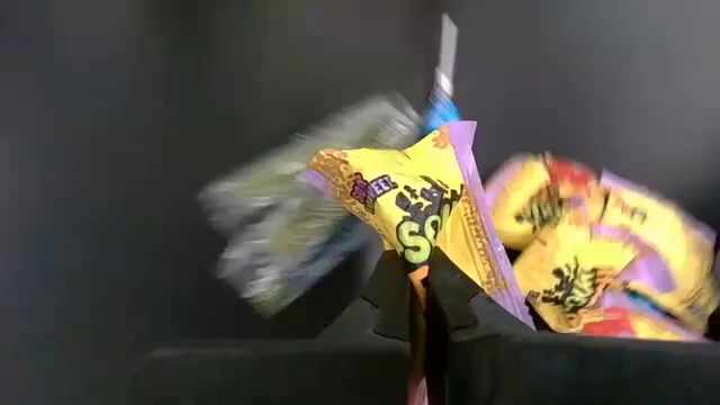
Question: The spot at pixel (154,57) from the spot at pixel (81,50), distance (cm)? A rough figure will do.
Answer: 3 centimetres

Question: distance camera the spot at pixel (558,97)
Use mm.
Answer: 236 millimetres

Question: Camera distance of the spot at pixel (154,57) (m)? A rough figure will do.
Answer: 0.18 metres

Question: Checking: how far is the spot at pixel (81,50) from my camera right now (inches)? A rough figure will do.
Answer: 7 inches

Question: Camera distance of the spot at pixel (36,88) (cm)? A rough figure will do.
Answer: 17 centimetres

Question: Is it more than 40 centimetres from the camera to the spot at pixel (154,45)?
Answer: Nope

